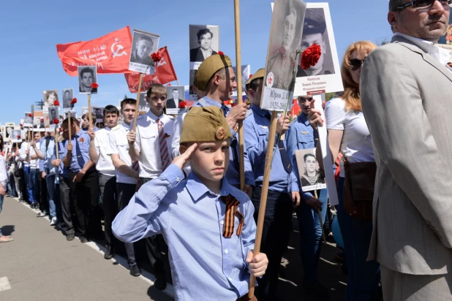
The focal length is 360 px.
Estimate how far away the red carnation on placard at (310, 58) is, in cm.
207.4
